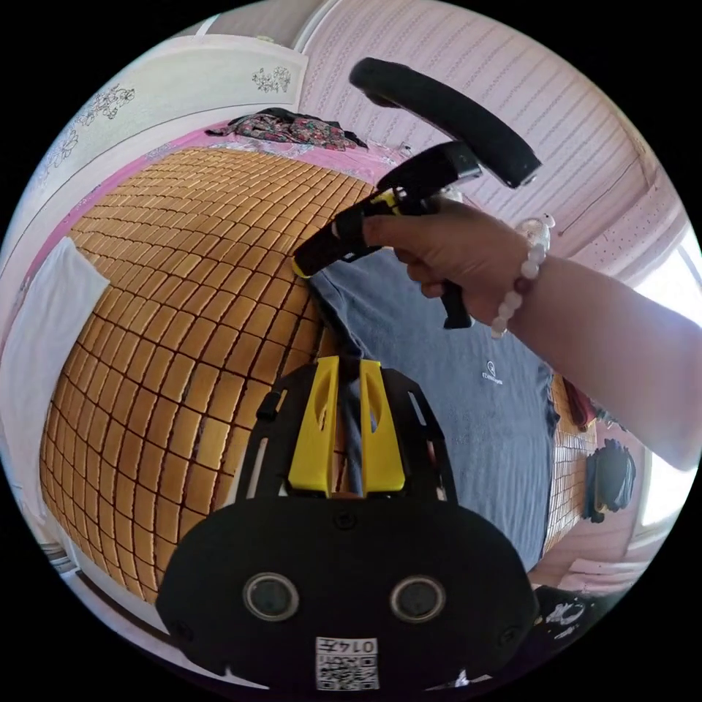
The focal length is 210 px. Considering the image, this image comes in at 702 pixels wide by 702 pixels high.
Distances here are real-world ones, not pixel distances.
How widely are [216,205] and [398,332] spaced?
15.01 inches

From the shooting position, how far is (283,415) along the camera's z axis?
8.2 centimetres

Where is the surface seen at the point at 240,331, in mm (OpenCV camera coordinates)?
(-117, -27, 194)

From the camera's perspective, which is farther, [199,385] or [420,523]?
[199,385]

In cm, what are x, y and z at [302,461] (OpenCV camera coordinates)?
(-1.8, 3.6, 6.6)

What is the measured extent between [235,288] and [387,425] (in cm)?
22.8

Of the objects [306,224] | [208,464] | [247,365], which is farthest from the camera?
[306,224]

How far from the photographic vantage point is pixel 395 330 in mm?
272

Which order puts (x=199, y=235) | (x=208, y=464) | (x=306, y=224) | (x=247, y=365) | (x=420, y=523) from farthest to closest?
(x=306, y=224) → (x=199, y=235) → (x=247, y=365) → (x=208, y=464) → (x=420, y=523)

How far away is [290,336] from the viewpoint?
21.3cm

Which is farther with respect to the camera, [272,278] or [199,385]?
[272,278]

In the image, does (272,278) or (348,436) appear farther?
(272,278)

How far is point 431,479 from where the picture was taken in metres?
0.060

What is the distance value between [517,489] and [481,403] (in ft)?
0.615

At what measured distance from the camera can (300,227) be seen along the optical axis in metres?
0.290

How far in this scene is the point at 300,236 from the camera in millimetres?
281

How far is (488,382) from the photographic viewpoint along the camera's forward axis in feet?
1.030

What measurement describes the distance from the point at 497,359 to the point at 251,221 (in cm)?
50.9

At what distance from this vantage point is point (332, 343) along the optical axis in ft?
0.752

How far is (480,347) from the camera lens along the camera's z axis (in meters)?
0.342

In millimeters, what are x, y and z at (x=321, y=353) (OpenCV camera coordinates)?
(-34, -5, 218)

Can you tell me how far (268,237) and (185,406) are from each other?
25.1cm

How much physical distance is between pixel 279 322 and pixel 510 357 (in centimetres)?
46.3
